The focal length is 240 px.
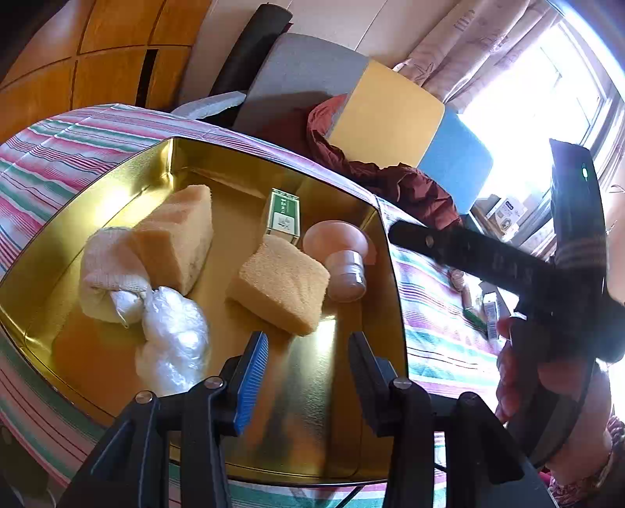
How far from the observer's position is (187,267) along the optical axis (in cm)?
15.0

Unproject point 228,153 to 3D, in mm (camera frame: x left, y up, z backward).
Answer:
(93, 141, -250)

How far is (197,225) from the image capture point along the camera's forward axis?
0.155m

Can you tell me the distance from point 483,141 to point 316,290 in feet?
4.027

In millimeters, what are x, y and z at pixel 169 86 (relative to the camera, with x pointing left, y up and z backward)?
(685, 925, -777)

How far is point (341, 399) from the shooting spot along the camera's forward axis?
16.5cm

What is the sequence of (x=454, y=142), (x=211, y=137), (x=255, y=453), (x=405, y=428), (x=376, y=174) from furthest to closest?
(x=454, y=142) → (x=376, y=174) → (x=211, y=137) → (x=255, y=453) → (x=405, y=428)

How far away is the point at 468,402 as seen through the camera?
60 millimetres

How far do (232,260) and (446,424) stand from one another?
0.198m

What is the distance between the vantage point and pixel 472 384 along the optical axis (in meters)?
0.232

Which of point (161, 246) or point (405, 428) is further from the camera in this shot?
point (161, 246)

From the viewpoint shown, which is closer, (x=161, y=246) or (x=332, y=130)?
(x=161, y=246)

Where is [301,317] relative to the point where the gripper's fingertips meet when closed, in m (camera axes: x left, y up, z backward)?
(0.004, 0.006, -0.023)

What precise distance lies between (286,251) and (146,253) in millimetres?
101

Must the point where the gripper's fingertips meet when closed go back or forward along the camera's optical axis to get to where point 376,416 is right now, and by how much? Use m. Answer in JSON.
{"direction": "back", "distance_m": 0.064}

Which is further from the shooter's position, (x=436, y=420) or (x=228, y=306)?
(x=228, y=306)

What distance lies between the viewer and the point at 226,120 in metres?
0.818

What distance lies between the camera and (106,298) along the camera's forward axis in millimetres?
107

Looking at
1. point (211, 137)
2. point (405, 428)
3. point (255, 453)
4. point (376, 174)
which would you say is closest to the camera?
point (405, 428)

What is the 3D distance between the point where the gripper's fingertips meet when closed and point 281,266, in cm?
5.8

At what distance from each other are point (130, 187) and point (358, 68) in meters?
0.933

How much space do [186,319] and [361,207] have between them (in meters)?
0.229

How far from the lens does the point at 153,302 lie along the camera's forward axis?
120 mm

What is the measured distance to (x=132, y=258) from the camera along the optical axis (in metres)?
0.126

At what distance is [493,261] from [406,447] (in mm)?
83

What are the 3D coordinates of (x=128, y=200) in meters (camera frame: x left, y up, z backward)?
(0.192, 0.077, -0.197)

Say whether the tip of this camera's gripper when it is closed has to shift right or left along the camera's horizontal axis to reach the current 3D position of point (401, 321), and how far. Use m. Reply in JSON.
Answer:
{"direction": "right", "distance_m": 0.069}
